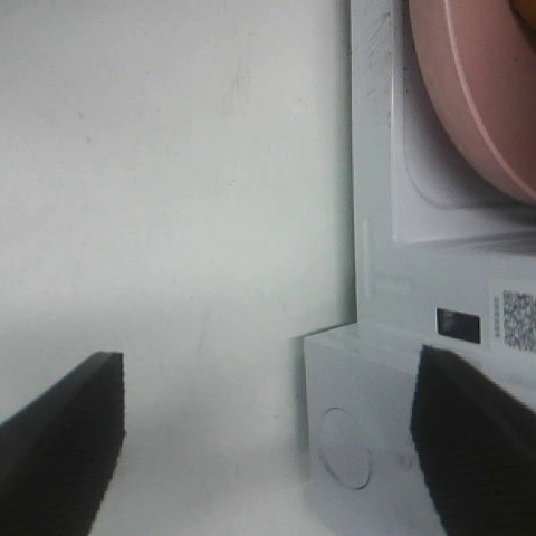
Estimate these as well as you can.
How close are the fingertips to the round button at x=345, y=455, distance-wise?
15.1 centimetres.
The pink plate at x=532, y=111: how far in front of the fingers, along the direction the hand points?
19.8 centimetres.
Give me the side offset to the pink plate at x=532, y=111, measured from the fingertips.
Right by 14.2 centimetres.
